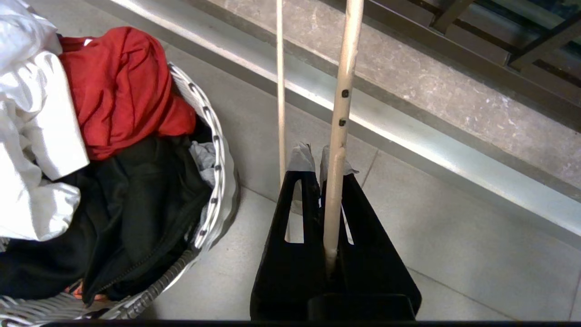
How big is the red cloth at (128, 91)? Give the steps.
Actual span ~ 12.5 cm
Edge pixels: (110, 30), (142, 138)
Span in pixels = sqrt((142 - 110)**2 + (138 - 30)**2) = 113 px
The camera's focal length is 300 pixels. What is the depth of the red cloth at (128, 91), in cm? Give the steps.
Depth = focal length * actual span / span in pixels = 300 * 12.5 / 113 = 33.2 cm
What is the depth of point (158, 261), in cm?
32.1
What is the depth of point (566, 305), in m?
0.70
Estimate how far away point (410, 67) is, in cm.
46.2
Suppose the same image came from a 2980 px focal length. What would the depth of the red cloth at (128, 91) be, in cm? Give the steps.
Depth = focal length * actual span / span in pixels = 2980 * 12.5 / 113 = 329.6 cm
